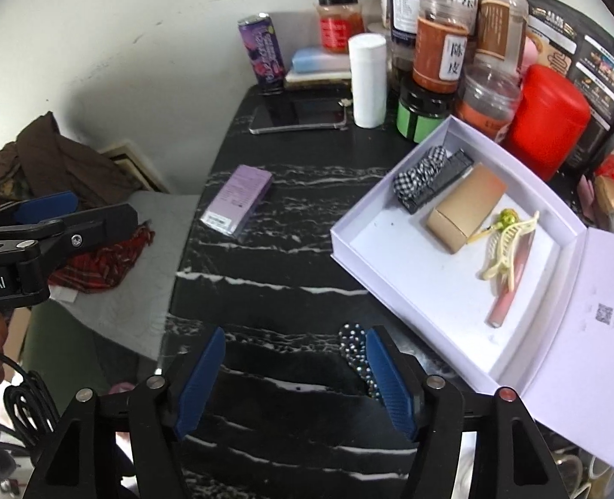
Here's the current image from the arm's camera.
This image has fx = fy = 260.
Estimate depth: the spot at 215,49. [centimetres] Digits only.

37

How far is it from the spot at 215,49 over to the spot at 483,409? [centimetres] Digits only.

58

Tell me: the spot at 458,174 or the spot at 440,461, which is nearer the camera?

spot at 440,461

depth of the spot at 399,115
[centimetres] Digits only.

30

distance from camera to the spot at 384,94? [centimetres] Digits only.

29

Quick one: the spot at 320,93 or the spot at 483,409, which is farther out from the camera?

spot at 320,93

